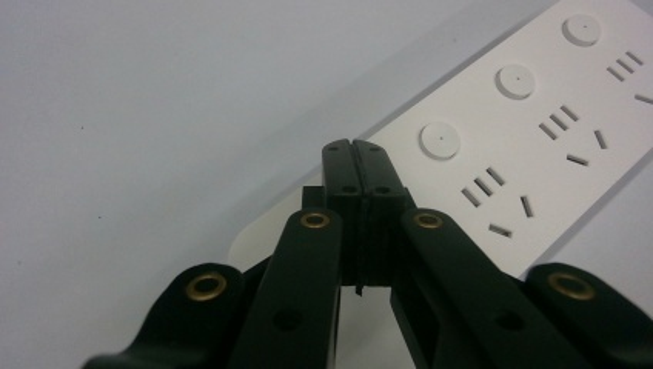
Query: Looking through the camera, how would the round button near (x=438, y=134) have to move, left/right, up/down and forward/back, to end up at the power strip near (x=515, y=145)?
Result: Right: 29 millimetres, down: 4 millimetres and forward: 1 millimetre.
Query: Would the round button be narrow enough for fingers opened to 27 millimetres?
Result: Yes.
